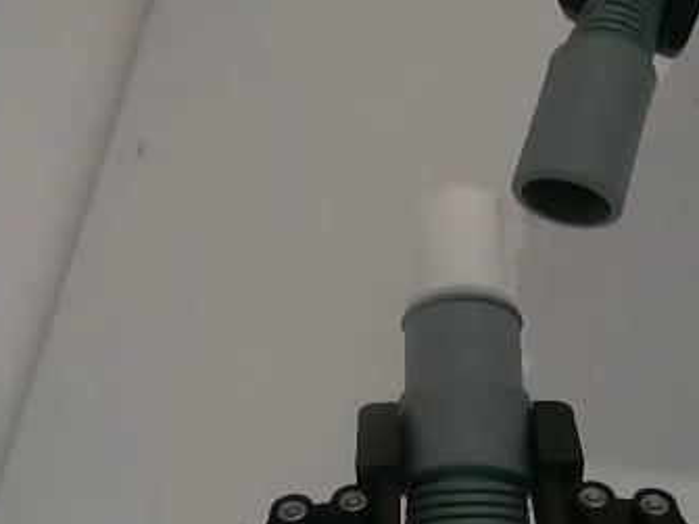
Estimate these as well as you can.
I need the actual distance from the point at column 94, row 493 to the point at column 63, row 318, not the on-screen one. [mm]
126
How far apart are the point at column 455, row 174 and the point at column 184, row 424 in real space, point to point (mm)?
170
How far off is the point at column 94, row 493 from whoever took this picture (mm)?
376
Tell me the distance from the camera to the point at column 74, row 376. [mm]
433
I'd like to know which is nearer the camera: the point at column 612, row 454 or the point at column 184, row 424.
point at column 612, row 454
